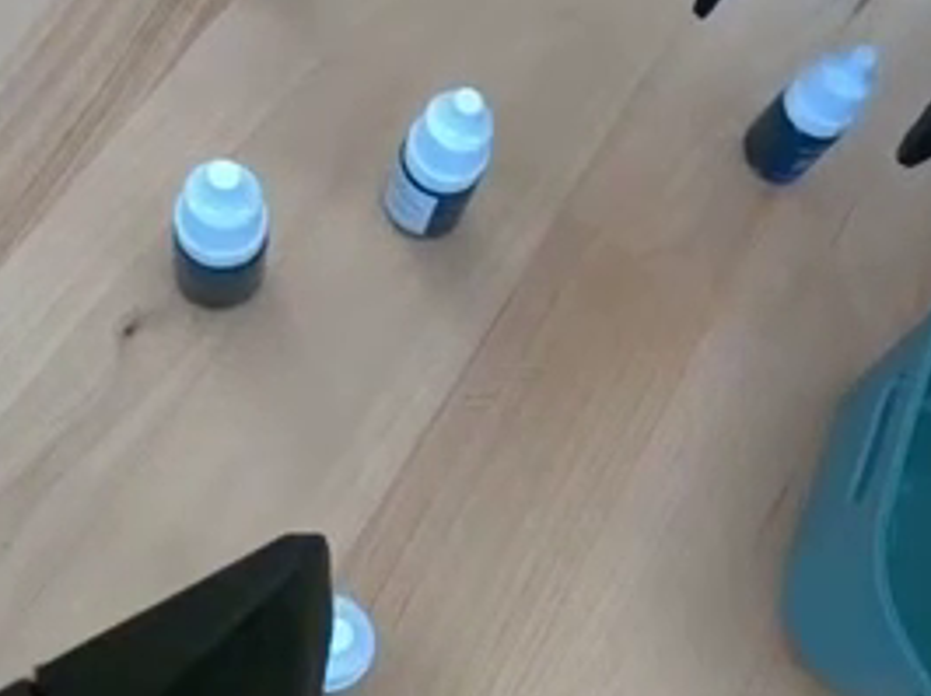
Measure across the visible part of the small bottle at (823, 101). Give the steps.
True size ≈ 4.4 cm
Edges: (755, 170), (873, 51)
Size in pixels = √((873 − 755)² + (170 − 51)²) = 168 px
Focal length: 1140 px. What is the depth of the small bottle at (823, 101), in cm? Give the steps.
Distance = focal length × true size / size in pixels = 1140 × 4.4 / 168 = 29.9 cm
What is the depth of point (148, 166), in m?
0.255
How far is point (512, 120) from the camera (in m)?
0.288
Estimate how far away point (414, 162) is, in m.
0.244
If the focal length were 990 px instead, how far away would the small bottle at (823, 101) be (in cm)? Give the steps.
Distance = focal length × true size / size in pixels = 990 × 4.4 / 168 = 25.9 cm
